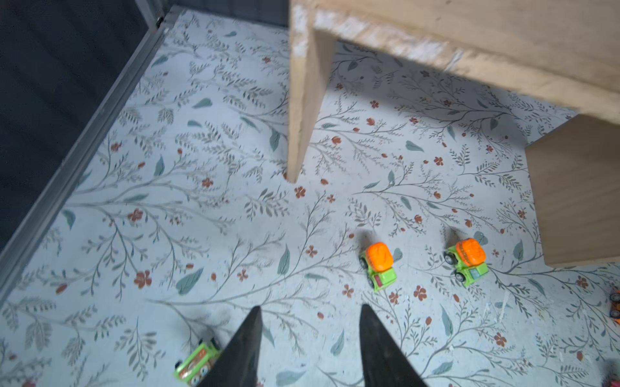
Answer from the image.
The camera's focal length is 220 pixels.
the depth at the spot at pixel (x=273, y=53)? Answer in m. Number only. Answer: 0.412
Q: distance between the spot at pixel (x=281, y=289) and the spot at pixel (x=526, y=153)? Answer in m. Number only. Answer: 0.466
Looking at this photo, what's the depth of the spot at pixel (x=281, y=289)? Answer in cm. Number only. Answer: 25.8
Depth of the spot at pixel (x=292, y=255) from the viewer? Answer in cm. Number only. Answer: 27.5
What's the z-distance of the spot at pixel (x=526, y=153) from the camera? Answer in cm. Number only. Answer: 38.2
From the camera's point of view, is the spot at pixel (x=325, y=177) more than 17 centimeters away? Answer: yes
